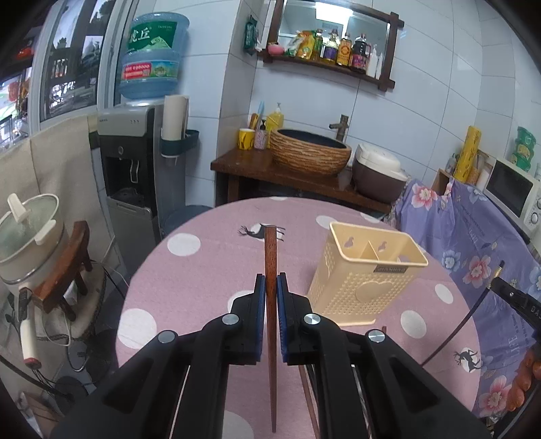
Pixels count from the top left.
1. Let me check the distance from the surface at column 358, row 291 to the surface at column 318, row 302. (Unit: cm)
5.9
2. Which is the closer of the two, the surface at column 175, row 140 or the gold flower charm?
No gold flower charm in view
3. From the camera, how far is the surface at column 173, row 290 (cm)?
31.1
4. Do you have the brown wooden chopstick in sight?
Yes
